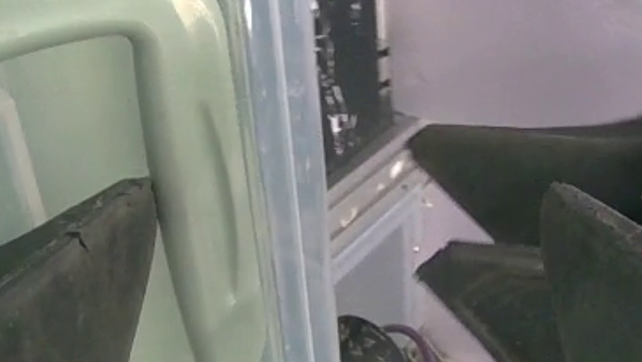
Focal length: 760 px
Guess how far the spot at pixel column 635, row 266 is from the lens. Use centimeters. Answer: 10
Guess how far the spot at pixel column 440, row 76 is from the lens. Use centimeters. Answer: 66
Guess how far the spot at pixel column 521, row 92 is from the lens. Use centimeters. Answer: 63
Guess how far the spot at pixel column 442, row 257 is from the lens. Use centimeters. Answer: 20
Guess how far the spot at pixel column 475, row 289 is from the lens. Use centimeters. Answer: 20
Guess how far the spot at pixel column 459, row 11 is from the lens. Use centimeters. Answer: 62
